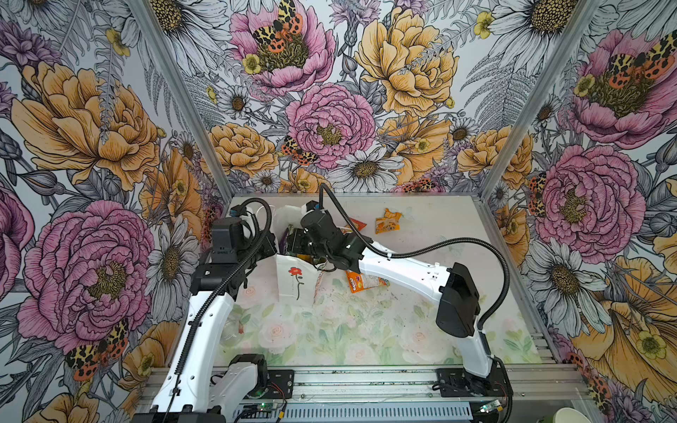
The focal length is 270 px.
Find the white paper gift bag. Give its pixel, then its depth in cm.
(295, 280), 78.9 cm
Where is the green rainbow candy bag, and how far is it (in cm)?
(297, 246), 69.5 cm
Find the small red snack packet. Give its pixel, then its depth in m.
(358, 226), 1.082 m
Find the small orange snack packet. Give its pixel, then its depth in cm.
(390, 222), 109.4 cm
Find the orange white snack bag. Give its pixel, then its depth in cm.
(357, 281), 91.7 cm
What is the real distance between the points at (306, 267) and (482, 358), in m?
0.467
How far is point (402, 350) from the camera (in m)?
0.815
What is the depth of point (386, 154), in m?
1.111
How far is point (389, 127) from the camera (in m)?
1.017
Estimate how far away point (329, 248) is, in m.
0.602
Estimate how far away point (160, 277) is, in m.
0.806
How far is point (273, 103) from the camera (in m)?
0.940
